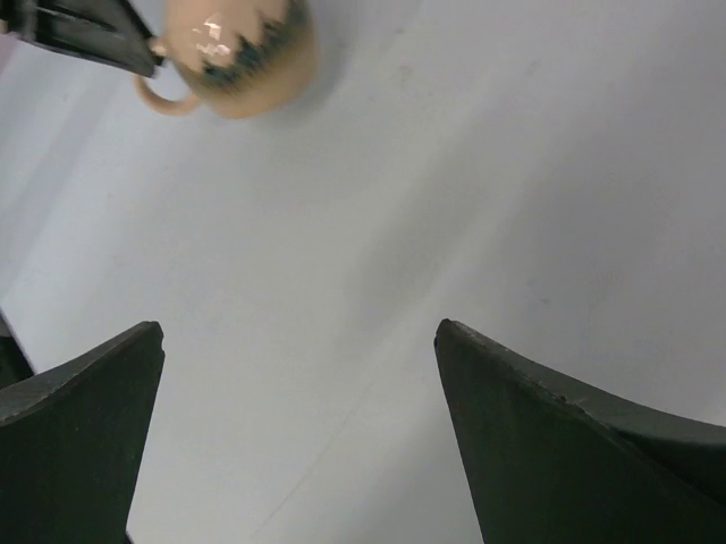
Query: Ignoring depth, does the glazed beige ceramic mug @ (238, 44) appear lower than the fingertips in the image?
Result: No.
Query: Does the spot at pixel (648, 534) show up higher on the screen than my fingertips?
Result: No.
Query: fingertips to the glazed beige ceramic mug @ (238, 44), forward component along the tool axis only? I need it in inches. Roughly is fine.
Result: 9 in.
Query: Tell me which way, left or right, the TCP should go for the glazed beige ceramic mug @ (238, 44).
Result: Left.
